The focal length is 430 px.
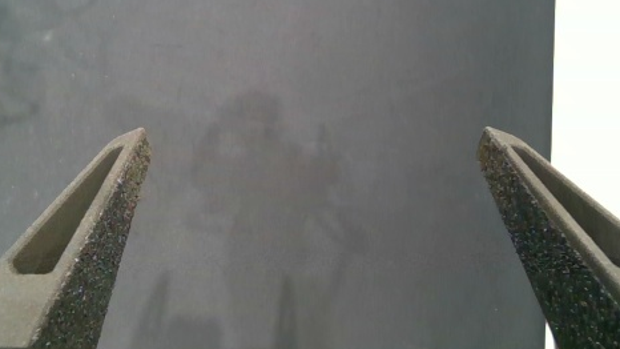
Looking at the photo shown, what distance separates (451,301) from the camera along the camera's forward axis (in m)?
0.41

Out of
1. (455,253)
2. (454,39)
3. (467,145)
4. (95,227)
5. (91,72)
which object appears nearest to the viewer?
(95,227)

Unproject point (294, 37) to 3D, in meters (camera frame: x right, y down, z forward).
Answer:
(-0.016, -0.141, 0.443)

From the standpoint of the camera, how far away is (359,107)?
17.38 inches

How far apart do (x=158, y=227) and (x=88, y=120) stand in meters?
0.11

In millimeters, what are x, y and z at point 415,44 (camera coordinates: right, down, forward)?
(115, -143, 482)

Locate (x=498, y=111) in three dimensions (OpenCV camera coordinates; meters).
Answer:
(0.204, -0.069, 0.487)

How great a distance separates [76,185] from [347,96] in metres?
0.37

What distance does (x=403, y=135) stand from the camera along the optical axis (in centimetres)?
44.7

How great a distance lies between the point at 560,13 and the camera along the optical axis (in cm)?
55.6

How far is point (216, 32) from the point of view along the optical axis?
41.9 centimetres

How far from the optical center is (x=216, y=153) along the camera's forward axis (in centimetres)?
38.7

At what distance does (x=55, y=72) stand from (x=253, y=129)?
0.18 meters

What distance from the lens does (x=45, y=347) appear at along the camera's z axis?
0.07 m

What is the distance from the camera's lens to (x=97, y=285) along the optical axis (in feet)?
0.28

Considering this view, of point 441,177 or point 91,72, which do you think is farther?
point 441,177

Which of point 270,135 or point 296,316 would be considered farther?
point 270,135

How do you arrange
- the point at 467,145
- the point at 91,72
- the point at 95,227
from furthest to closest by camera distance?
the point at 467,145 → the point at 91,72 → the point at 95,227

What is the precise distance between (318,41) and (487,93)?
19.7 cm

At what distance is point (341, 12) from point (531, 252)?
41.0cm

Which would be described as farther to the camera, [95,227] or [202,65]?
[202,65]

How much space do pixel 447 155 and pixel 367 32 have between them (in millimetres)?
155

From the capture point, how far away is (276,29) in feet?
1.44
